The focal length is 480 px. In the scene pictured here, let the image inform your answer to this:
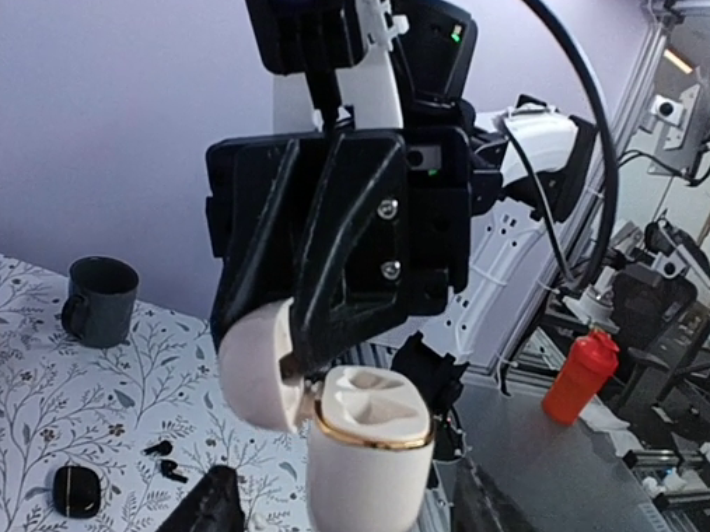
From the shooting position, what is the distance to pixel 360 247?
0.152 m

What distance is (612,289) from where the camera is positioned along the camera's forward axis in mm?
1287

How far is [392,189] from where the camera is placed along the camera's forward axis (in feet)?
0.480

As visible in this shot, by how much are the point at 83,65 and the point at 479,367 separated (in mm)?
831

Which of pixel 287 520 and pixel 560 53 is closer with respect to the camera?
pixel 287 520

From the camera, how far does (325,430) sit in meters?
0.076

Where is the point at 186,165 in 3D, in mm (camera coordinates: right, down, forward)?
(-241, -143, 647)

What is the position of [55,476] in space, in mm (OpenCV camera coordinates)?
(-263, 190, 338)

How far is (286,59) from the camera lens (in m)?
0.140

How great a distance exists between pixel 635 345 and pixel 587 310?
0.700m

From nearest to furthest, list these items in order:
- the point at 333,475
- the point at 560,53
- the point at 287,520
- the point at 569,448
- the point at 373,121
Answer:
the point at 333,475 → the point at 373,121 → the point at 287,520 → the point at 560,53 → the point at 569,448

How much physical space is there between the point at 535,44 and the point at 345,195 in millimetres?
649

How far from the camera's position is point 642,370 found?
5.561ft

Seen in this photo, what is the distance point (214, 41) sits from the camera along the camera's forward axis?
0.579 metres

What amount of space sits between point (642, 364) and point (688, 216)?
2.686 m

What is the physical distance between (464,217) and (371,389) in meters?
0.097

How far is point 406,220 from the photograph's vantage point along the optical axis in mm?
159

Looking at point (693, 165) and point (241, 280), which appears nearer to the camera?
point (241, 280)

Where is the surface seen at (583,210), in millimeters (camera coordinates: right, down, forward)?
(379, -89, 728)

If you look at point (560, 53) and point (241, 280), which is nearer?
point (241, 280)

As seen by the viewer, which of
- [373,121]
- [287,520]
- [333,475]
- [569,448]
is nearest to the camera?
[333,475]

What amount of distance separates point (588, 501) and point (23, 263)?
920 millimetres

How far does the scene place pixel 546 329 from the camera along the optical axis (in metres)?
1.221
